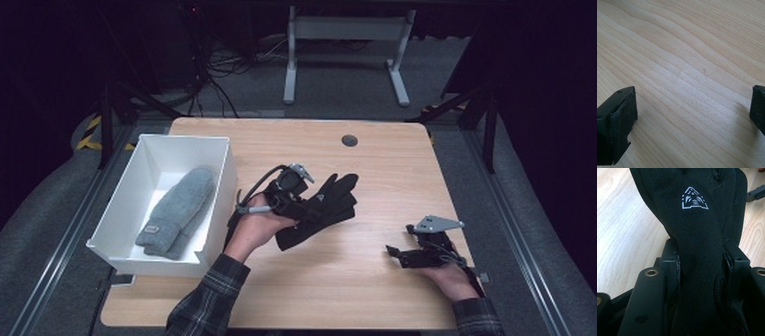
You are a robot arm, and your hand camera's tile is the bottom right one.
depth at the small white triangular logo located at (x=694, y=199)	4 in.
viewer distance to the fabric located at (x=700, y=259)	3 in.
